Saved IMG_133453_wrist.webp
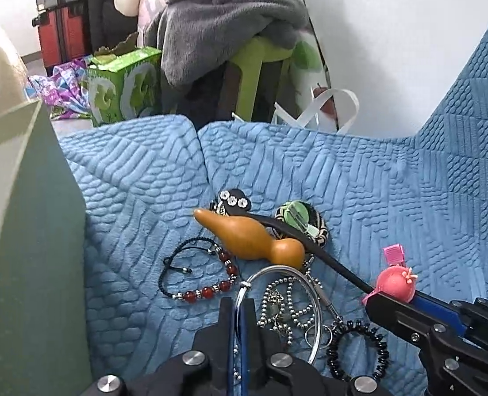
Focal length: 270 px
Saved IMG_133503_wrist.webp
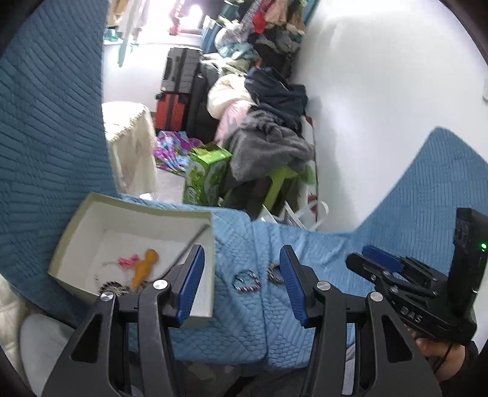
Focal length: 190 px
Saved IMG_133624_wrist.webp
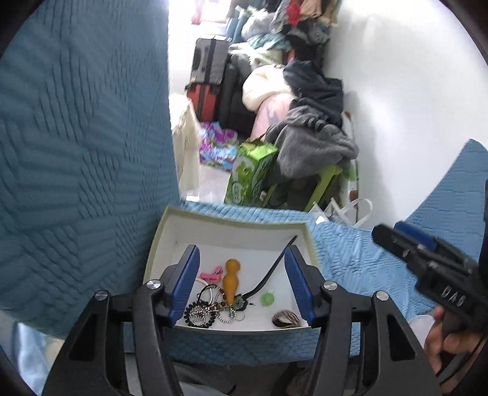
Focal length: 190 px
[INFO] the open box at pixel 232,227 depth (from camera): 30.8 centimeters
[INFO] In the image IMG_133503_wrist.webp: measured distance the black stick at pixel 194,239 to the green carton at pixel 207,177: 51.8 centimeters
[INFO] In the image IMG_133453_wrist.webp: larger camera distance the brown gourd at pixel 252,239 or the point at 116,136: the point at 116,136
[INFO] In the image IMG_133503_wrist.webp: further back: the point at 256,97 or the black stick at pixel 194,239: the point at 256,97
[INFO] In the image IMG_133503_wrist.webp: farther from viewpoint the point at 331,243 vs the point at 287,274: the point at 331,243
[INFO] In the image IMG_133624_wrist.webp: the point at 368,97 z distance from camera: 72.2 centimeters
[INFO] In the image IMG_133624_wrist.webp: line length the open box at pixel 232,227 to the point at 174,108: 45.2 centimeters
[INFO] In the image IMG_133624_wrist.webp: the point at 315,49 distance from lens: 100.6 centimeters
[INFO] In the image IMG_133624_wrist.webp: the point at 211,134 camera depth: 133.3 centimeters
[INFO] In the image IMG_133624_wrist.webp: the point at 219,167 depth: 121.3 centimeters
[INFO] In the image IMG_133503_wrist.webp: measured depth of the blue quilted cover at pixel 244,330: 27.0 centimeters
